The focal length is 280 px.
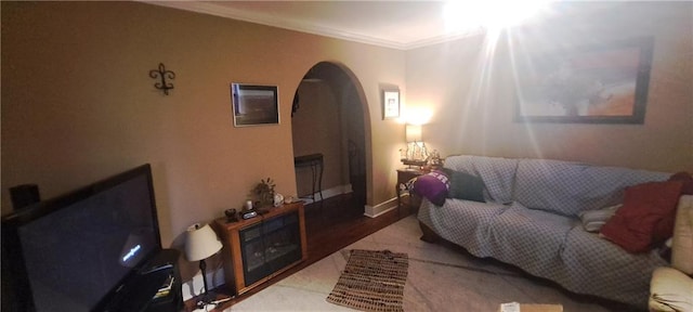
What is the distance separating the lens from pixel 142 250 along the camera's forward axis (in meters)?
1.76

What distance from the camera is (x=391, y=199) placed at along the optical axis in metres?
4.04

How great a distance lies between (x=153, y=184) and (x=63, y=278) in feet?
2.94

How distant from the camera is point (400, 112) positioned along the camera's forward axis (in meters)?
3.99

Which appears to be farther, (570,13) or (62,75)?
(570,13)

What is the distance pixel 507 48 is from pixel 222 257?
11.5 feet

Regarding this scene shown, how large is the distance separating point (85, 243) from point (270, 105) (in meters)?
1.67

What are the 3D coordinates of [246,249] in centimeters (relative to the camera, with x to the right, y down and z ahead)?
(-82, 76, 230)

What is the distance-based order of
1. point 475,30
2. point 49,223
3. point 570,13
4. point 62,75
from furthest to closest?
point 475,30 → point 570,13 → point 62,75 → point 49,223

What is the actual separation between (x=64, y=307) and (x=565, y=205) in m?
3.34

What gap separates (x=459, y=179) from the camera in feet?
9.52

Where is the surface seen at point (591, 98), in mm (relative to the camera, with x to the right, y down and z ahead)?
(2232, -527, 2574)

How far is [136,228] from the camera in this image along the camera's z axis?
1.71m

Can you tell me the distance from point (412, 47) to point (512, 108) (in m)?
1.53

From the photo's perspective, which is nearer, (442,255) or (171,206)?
(171,206)

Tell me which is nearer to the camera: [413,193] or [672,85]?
[672,85]

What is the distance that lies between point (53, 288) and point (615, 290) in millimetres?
3010

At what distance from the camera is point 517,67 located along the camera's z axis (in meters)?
3.01

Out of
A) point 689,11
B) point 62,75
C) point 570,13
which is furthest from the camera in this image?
point 570,13

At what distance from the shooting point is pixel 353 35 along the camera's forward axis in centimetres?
320

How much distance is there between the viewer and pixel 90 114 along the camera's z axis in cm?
178

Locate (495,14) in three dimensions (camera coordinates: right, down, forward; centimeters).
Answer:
(133, -126, 253)

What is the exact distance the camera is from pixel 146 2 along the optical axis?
1.94 metres
